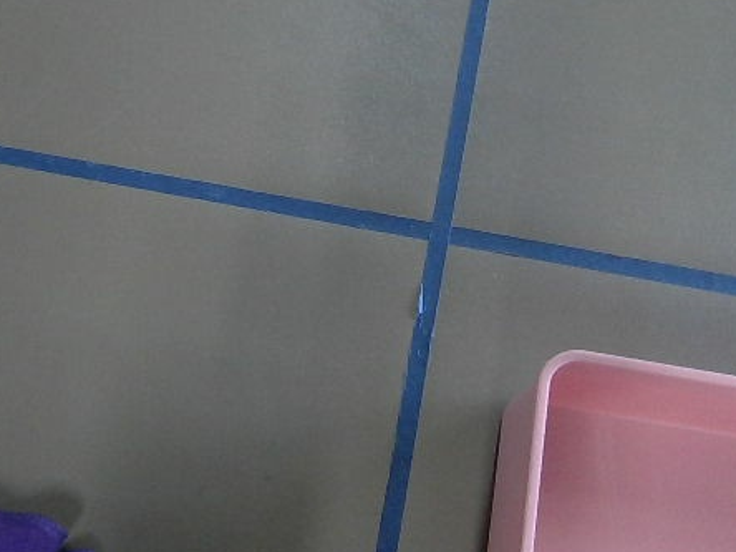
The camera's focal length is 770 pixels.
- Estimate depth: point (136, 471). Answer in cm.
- Depth: 36.9cm.
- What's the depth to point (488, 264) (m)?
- It's about 0.399m away.
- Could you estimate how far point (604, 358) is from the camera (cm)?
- Looks like 29.0cm.
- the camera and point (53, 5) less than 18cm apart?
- No.
